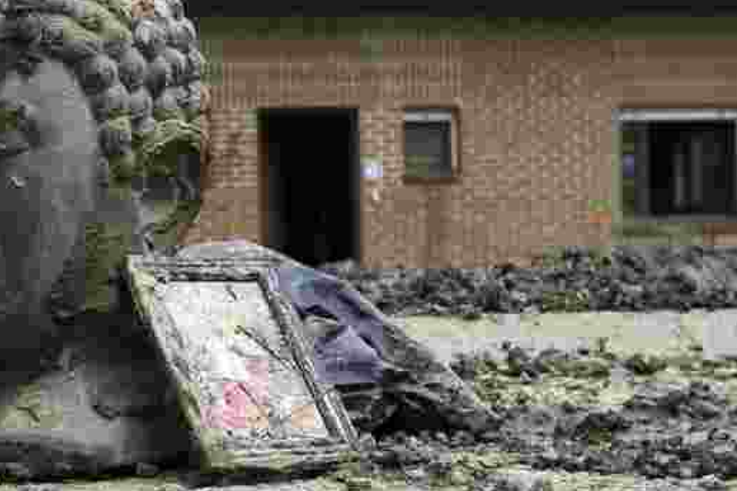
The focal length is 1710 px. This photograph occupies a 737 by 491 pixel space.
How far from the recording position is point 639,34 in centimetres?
2006

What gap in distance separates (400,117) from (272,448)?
13.5 metres

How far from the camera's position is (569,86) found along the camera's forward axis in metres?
19.8

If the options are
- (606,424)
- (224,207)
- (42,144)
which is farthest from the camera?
(224,207)

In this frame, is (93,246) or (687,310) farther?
(687,310)

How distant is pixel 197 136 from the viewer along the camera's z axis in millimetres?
6607

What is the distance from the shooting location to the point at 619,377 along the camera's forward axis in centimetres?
1028

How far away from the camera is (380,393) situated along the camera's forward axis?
275 inches

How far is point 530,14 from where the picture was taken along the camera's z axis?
19.7 m

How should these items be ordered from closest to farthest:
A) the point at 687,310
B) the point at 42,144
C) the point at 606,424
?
1. the point at 42,144
2. the point at 606,424
3. the point at 687,310

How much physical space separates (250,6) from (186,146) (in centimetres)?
1241

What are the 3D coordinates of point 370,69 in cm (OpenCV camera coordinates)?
(2, -198, 1917)

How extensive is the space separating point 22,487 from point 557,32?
14.6 metres

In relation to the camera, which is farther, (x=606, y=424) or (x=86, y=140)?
(x=606, y=424)

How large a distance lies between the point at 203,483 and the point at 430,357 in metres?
1.58

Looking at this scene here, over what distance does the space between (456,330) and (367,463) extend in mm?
5317

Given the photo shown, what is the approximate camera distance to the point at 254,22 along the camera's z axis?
1881 cm

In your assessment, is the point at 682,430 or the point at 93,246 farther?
the point at 682,430

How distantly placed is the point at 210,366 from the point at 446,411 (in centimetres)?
130

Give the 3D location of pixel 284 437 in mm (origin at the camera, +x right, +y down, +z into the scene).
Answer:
(-298, 684, 6072)

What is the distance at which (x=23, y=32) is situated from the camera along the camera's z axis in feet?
19.8

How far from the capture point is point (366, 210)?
19.1 meters

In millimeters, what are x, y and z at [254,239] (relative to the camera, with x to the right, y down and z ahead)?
(-1234, -70, 18522)
